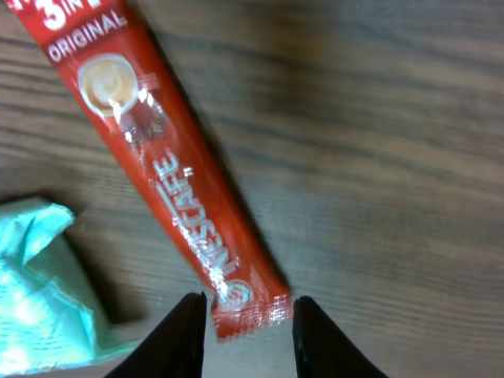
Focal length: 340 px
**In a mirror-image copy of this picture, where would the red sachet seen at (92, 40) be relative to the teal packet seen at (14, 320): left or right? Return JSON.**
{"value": "left"}

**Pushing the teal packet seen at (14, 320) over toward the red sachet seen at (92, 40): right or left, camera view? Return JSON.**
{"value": "right"}

